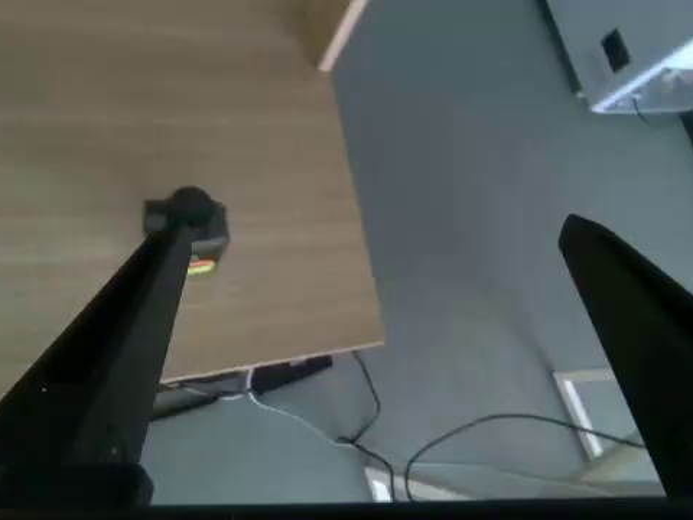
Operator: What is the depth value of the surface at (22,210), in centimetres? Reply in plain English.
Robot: The surface at (22,210) appears at a camera distance of 38.2 centimetres.
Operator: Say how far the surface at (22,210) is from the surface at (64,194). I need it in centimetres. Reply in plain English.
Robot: The straight-line distance between the surface at (22,210) and the surface at (64,194) is 3.4 centimetres.
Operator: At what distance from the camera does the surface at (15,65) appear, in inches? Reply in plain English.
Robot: Relative to the camera, the surface at (15,65) sits at a depth of 15.8 inches.
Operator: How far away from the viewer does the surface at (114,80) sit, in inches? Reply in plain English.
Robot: Measured from the camera, the surface at (114,80) is 17.1 inches away.
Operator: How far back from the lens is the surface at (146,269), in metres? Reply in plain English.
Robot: Relative to the camera, the surface at (146,269) sits at a depth of 0.098 metres.
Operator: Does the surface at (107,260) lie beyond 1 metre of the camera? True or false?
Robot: false
